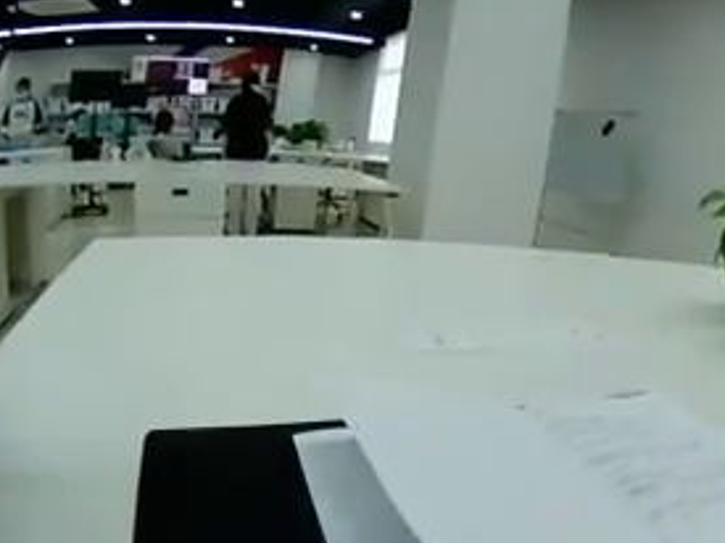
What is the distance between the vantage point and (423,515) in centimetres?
30.2

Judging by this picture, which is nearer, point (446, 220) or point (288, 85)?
point (446, 220)

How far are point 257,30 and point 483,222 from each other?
4.924m

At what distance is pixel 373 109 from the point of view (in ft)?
21.599

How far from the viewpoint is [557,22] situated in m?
2.882

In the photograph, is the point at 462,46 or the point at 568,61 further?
the point at 568,61

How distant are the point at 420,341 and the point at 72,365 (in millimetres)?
366

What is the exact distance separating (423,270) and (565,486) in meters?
0.618

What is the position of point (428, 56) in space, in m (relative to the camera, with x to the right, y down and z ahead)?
(0.335, -1.225, 2.971)

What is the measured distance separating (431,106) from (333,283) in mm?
2342

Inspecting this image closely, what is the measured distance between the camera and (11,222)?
9.128 feet

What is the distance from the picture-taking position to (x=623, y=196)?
318.9 centimetres

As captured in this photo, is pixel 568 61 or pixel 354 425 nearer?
pixel 354 425

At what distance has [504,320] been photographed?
0.705 metres

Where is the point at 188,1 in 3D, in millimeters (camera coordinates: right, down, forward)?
(-2227, -3365, 6077)

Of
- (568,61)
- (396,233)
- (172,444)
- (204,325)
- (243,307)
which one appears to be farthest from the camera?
(568,61)

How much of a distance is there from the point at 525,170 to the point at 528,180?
0.068 meters

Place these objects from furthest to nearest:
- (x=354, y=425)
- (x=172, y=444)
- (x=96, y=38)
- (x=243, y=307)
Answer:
(x=96, y=38) > (x=243, y=307) > (x=354, y=425) > (x=172, y=444)

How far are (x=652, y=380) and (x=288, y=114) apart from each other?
673.5 cm

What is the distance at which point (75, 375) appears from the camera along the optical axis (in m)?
0.452

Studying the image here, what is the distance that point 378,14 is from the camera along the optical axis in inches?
254.87

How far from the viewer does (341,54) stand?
6731 mm

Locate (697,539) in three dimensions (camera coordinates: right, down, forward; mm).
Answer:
(203, 161, 265)
